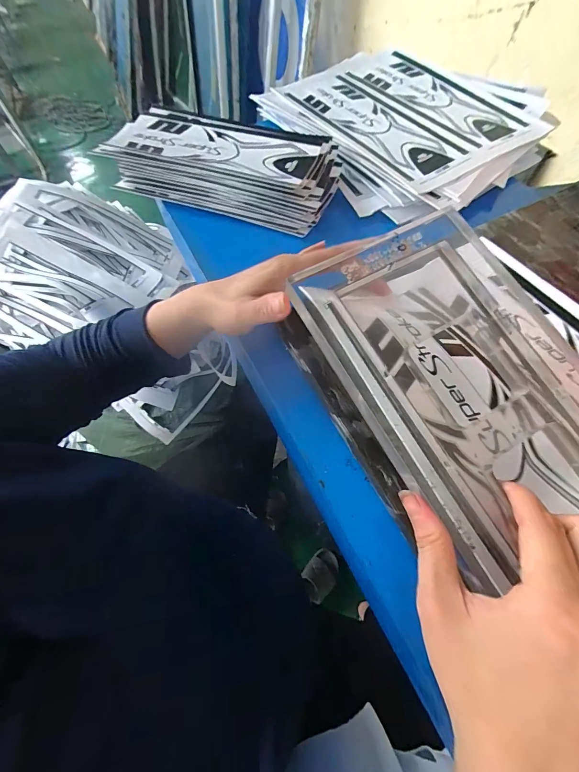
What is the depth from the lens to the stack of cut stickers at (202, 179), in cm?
43.2
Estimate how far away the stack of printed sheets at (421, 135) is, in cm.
47.7
